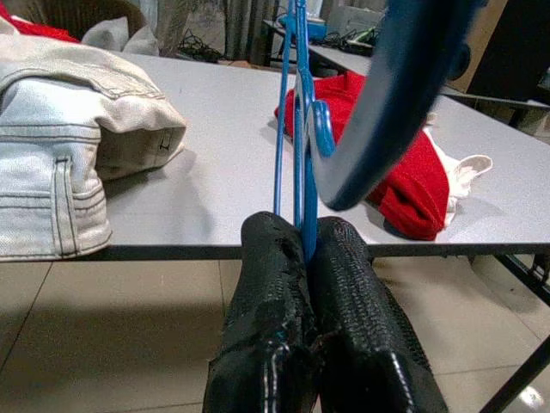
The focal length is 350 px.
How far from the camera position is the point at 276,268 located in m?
0.067

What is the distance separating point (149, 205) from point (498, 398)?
880 mm

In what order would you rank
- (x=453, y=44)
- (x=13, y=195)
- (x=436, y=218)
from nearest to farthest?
(x=453, y=44)
(x=13, y=195)
(x=436, y=218)

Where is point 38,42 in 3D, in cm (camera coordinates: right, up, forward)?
(-24.3, 16.4, 35.2)

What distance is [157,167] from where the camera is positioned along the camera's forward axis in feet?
1.129

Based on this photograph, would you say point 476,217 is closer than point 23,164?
No

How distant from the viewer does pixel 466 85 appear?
3.595ft

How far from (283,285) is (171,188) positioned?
273 mm

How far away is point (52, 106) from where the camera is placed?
0.197 m

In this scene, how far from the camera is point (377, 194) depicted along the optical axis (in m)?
0.347

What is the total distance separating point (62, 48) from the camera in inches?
13.74

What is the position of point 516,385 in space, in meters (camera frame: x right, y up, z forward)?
(0.514, -0.387, 0.736)

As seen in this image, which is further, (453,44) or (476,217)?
(476,217)

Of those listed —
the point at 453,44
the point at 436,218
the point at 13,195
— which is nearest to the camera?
the point at 453,44

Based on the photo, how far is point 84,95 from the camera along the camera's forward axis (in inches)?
8.40

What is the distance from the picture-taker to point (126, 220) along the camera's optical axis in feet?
0.874

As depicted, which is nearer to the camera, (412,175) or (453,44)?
(453,44)

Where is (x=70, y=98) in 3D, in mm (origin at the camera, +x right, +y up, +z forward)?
(-123, 63, 206)

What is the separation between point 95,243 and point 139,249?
0.038m

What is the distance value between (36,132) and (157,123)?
9.7cm

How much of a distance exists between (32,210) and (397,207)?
0.276m

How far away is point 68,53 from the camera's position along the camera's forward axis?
348 millimetres
